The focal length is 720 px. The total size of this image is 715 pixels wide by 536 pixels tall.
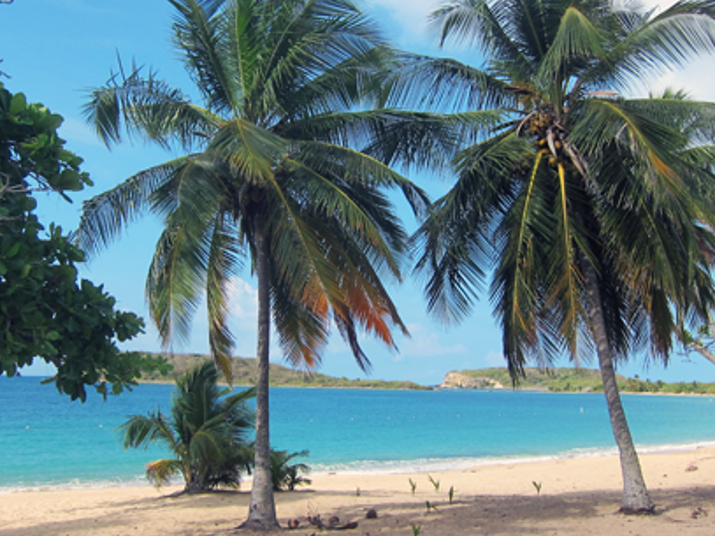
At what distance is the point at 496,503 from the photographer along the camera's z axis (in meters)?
11.8

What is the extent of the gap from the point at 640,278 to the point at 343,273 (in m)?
3.76

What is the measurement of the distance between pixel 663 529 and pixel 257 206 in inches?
243

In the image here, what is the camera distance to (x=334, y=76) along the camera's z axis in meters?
9.49

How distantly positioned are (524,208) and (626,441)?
3286 mm

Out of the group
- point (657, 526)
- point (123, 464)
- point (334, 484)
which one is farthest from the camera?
point (123, 464)

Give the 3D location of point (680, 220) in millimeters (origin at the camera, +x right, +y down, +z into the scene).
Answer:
(3746, -561, 8561)

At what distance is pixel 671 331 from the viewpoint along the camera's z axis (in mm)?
10229

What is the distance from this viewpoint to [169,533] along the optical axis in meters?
9.42

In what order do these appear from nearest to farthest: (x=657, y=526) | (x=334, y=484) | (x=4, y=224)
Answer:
(x=4, y=224) < (x=657, y=526) < (x=334, y=484)

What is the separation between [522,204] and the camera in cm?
944

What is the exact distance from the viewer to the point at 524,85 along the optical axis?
9911 mm

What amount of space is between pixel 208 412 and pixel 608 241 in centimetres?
759

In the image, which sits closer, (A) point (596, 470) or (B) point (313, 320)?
(B) point (313, 320)

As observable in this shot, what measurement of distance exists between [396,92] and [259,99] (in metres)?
1.97

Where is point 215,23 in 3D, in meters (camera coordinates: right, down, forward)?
(-1.89, -3.24, 9.37)

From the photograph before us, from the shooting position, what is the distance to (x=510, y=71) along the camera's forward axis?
997 centimetres

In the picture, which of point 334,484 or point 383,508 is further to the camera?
point 334,484

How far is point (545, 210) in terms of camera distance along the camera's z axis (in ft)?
31.7

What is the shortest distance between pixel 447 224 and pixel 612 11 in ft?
12.7

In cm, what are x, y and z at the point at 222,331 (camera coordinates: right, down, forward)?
(-192, 89, 1022)

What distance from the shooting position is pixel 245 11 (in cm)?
921

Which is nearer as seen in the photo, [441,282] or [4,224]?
[4,224]
